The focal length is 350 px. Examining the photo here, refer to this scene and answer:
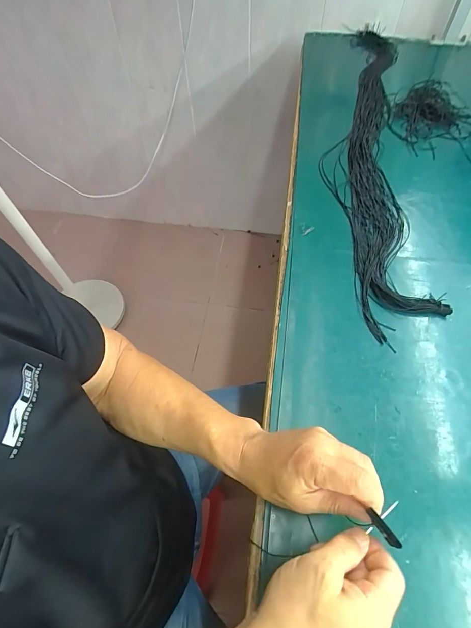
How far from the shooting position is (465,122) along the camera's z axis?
719 millimetres

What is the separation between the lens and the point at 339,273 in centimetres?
51.4

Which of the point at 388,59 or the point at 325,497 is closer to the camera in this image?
the point at 325,497

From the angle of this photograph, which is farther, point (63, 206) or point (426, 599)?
point (63, 206)

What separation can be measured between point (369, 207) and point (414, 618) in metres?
0.547

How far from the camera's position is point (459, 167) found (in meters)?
0.649

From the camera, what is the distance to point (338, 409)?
40.4cm

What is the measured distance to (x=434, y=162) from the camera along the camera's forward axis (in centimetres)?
67.3

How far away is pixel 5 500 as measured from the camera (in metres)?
0.199

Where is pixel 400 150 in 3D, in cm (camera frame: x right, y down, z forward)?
(31.4, -30.8, 68.1)

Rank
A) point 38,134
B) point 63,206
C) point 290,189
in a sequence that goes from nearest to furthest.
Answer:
point 290,189 → point 38,134 → point 63,206

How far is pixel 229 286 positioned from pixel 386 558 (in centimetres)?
126.6

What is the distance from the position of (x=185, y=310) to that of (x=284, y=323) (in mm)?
1028

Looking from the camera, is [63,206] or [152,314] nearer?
[152,314]

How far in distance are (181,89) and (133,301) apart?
77.0 centimetres

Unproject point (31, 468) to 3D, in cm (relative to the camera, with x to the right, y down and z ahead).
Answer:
(-13.2, 10.0, 22.0)

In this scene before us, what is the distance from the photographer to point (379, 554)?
26.3 centimetres

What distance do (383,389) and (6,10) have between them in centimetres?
154.9

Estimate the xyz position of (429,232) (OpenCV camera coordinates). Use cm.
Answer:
(31.1, -12.8, 56.0)

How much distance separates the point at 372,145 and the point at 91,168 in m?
1.181

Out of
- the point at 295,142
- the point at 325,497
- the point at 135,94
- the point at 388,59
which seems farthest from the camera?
the point at 135,94

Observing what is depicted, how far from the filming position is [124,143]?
1.372 meters

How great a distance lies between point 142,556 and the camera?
13.19 inches
